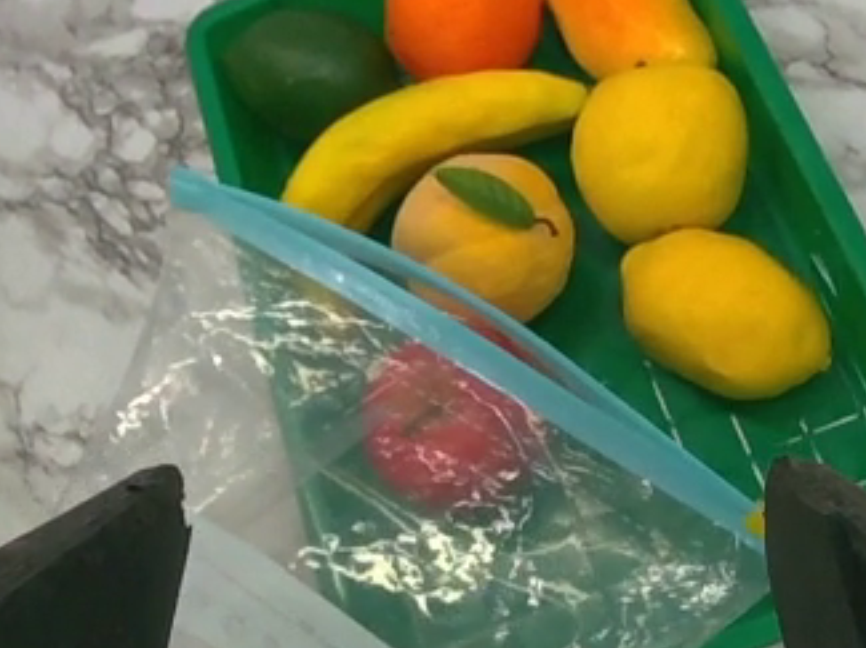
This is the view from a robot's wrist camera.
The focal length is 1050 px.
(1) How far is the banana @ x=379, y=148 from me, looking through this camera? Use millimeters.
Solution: Its depth is about 456 mm.
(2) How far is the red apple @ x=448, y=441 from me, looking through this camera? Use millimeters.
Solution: Its depth is about 360 mm.
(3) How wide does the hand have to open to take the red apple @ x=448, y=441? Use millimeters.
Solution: Roughly 60 mm.
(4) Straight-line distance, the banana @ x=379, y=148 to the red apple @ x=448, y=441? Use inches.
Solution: I'd say 6.2 in.
